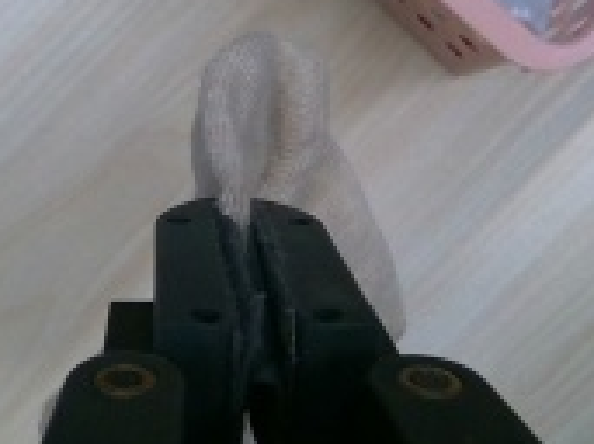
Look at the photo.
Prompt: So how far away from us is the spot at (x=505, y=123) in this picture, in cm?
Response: 32.5 cm

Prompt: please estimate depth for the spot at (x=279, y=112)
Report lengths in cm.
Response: 15.7 cm

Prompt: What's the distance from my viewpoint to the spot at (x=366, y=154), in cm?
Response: 31.8 cm

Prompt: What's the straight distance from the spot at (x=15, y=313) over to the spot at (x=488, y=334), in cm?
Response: 19.6 cm

